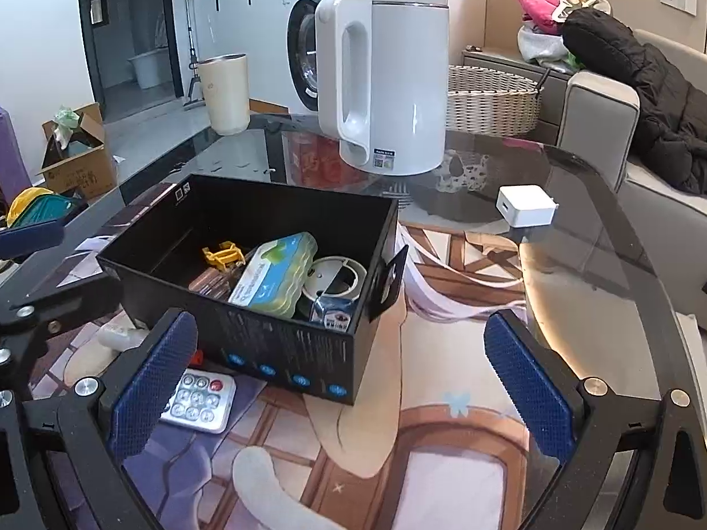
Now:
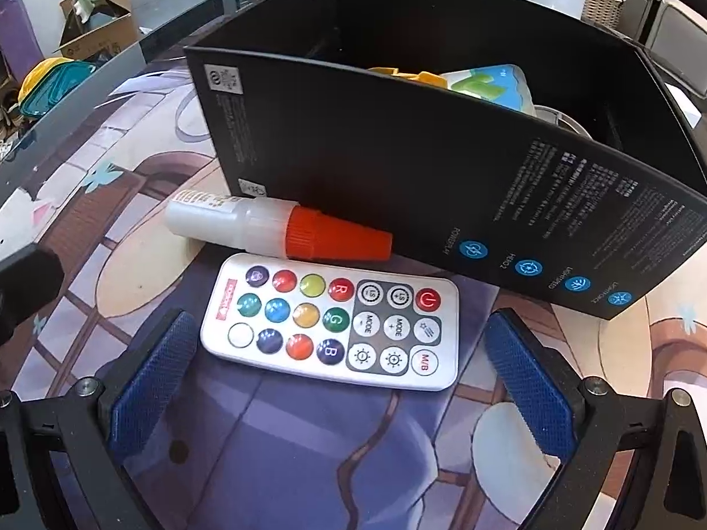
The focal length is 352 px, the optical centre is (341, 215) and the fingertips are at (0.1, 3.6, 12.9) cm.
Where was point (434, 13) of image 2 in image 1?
[263, 202]
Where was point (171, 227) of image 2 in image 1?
[100, 342]
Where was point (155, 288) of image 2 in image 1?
[94, 372]
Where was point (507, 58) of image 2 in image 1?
[305, 227]
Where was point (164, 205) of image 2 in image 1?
[100, 330]
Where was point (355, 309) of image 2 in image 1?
[179, 387]
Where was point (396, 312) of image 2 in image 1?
[198, 390]
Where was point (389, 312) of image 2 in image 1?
[195, 390]
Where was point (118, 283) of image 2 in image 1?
[75, 369]
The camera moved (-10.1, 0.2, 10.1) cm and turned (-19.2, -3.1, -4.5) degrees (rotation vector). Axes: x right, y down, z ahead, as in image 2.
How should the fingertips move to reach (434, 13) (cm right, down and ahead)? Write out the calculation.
In image 1: (263, 202)
Lens distortion: too large to triangulate
Depth ≈ 15.7 cm
Right of the camera ≈ 4.8 cm
Down from the camera ≈ -10.5 cm
Offset = (right, down, depth) - fingertips = (4.8, -10.5, 15.7) - (0.1, 3.6, 12.9) = (4.7, -14.1, 2.8) cm
Would the fingertips close on that exact spot? no
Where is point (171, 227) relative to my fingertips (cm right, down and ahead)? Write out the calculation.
In image 1: (100, 342)
Lens distortion: too large to triangulate
Depth ≈ 12.3 cm
Right of the camera ≈ -6.5 cm
Down from the camera ≈ 0.4 cm
Offset = (right, down, depth) - fingertips = (-6.5, 0.4, 12.3) - (0.1, 3.6, 12.9) = (-6.6, -3.2, -0.6) cm
Would the fingertips close on that exact spot? no
